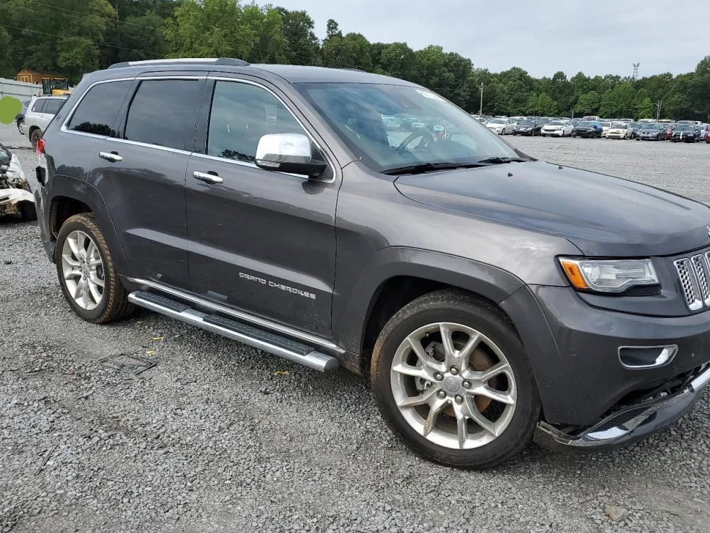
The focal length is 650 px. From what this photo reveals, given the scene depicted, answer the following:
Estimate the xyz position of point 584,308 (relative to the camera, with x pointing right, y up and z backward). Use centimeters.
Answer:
(95, -17, -264)

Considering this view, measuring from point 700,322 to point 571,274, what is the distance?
2.10 feet

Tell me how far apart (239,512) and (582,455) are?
155cm

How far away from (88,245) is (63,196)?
1.44 feet

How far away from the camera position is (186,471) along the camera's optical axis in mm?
3149

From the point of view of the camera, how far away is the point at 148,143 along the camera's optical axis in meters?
4.42

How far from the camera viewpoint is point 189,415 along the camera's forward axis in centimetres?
370

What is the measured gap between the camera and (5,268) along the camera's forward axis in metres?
6.93

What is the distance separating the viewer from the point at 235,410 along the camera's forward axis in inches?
148

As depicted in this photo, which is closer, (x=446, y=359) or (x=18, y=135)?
(x=446, y=359)

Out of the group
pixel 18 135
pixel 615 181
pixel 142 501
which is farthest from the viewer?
pixel 18 135

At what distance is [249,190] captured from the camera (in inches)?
146

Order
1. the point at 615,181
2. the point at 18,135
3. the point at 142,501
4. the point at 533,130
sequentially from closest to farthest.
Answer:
the point at 142,501, the point at 615,181, the point at 18,135, the point at 533,130

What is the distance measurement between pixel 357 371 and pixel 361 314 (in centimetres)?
35

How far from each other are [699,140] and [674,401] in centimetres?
5782

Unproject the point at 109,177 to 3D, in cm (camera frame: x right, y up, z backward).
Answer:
(-171, 62, -460)

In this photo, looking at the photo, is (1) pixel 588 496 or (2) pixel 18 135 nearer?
(1) pixel 588 496

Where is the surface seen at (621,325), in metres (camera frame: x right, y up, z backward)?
(1.09, -0.24, -2.61)

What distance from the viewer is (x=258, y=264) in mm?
3728

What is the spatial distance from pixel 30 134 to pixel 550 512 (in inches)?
912

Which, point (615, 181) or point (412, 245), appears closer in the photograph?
point (412, 245)

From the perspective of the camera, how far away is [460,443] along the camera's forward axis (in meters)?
3.06

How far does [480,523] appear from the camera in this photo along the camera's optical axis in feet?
9.00
